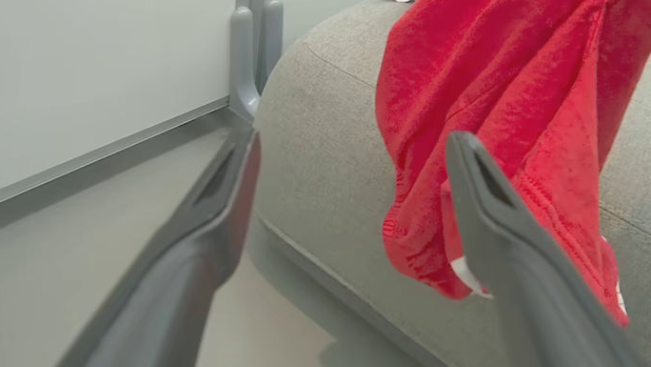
1. Given 3.4 cm, is pixel (x=133, y=305) nearer the camera than that? Return a boolean.
false
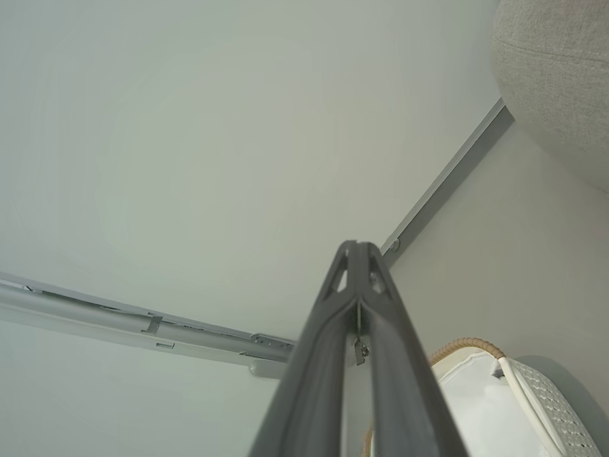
2. Given 60 cm, is pixel (x=264, y=289) nearer the camera than that? Return a boolean.
false
